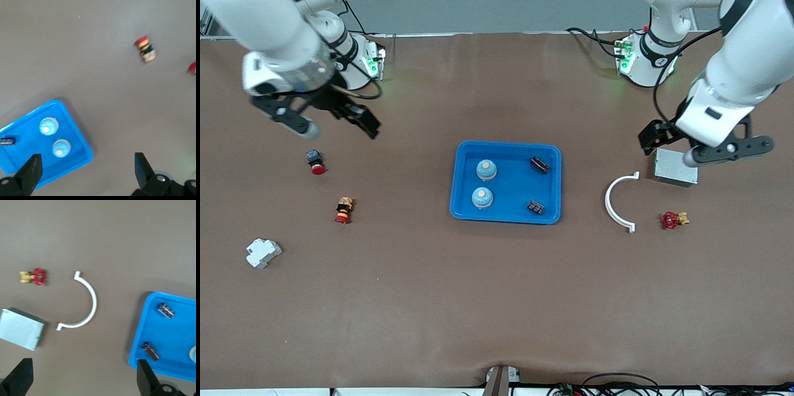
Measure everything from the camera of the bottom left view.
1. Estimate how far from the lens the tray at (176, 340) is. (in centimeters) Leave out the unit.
58.3
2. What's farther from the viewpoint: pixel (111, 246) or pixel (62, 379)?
pixel (62, 379)
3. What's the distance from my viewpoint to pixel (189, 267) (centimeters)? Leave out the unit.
54.4
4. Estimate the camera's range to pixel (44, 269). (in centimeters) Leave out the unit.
55.0
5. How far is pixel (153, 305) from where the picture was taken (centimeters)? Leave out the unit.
56.2
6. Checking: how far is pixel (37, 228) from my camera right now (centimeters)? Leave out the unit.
52.9
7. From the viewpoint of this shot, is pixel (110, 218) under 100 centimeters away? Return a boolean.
True
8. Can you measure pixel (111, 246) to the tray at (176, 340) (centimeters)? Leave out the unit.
37.2
